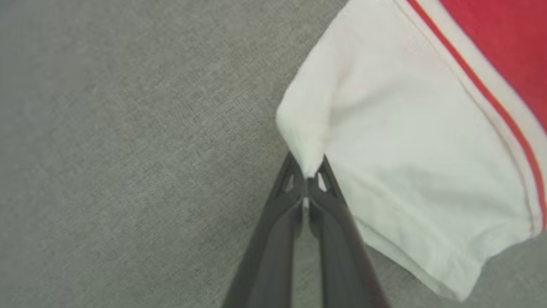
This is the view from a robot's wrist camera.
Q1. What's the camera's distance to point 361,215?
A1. It's about 0.135 m away.

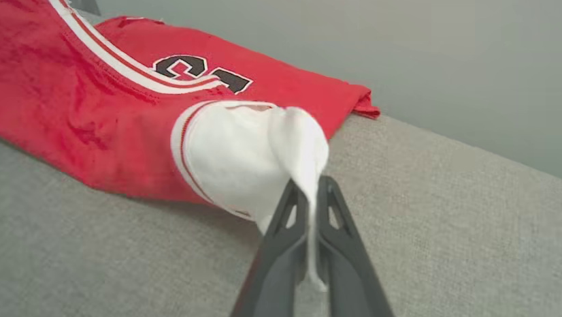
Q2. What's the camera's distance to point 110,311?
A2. It's about 0.191 m away.

